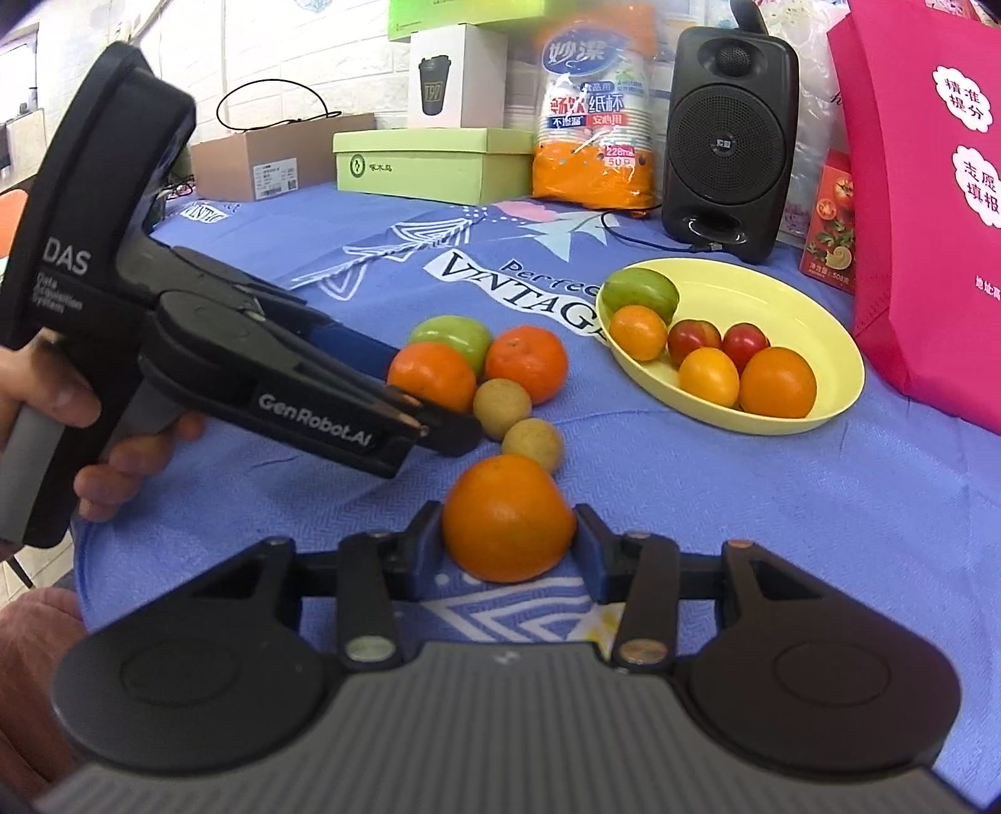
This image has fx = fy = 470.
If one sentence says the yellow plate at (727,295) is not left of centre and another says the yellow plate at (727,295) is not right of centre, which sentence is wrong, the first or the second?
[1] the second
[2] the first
1
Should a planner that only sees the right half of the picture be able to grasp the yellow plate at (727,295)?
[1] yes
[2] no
1
